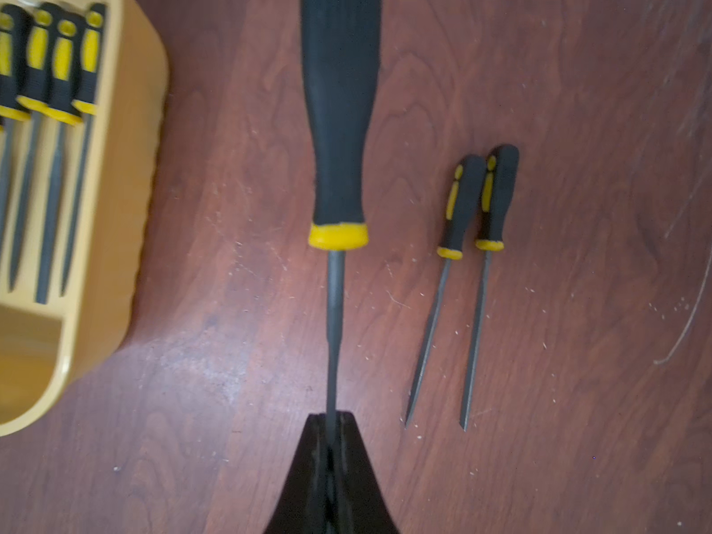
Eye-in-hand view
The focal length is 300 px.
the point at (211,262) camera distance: 19.8 cm.
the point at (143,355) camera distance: 20.0 cm.
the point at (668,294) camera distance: 22.6 cm.
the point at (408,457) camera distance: 22.0 cm.
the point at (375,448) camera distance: 21.7 cm.
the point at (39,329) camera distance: 19.1 cm.
